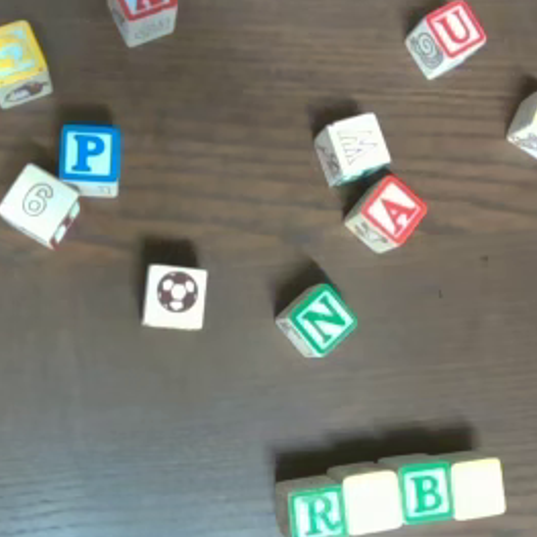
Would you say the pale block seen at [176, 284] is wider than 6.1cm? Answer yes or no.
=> no
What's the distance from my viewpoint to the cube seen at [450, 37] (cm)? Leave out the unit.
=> 38.9
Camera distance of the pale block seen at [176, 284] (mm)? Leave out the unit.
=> 340
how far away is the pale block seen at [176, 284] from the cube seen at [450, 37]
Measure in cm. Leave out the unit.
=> 21.8
